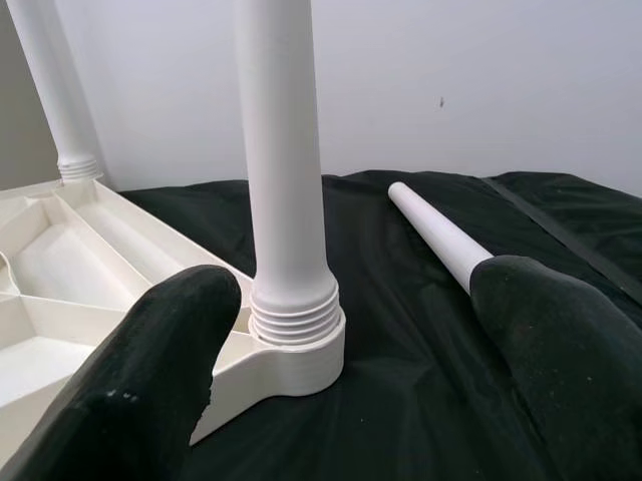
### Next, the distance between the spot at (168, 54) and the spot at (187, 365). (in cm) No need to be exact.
~49 cm

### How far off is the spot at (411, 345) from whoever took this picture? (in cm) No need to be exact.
~25 cm

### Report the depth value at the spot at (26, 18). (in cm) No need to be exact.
~48 cm

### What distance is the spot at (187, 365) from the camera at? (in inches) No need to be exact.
~3 in

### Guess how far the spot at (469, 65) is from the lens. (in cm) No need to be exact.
~45 cm

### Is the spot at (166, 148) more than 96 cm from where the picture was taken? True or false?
false

